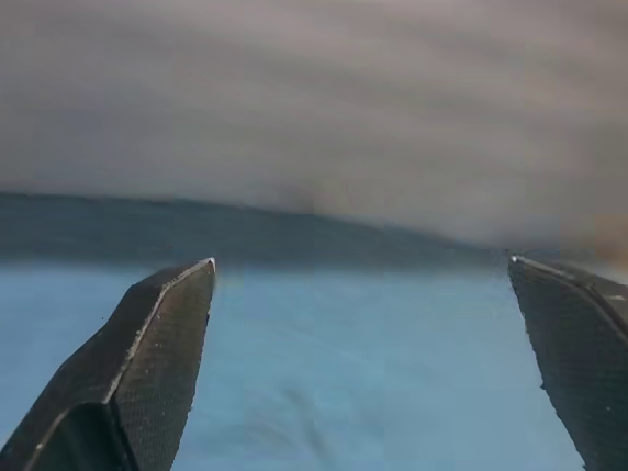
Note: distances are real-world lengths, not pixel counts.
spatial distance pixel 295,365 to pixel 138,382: 11.6 inches
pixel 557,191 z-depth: 33.3 inches
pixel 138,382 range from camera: 2.6 inches
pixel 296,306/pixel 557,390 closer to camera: pixel 557,390
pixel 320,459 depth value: 10.5 inches
